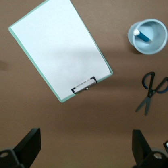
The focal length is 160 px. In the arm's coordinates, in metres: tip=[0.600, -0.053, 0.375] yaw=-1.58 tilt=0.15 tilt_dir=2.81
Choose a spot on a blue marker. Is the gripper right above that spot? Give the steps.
Blue marker: pixel (142, 35)
Going straight down, the gripper lands at: (98, 66)
Error right in the image ≈ 0.120 m
Error up in the image ≈ 0.098 m
Image right, in the arm's axes = (cos(yaw), sin(yaw)) = (cos(-1.58), sin(-1.58)) = (-0.009, -1.000)
Image up, in the arm's axes = (-sin(yaw), cos(yaw)) = (1.000, -0.009)
Move = error right × image right + error up × image up = 0.120 × (-0.009, -1.000) + 0.098 × (1.000, -0.009) = (0.097, -0.121) m
New position = tip + move = (0.600, -0.053) + (0.097, -0.121) = (0.697, -0.174) m
Distance to move = √(0.097² + (-0.121)²) = 0.155 m
Lined up (within 0.02 m)? 0.155 ≥ 0.02, so no
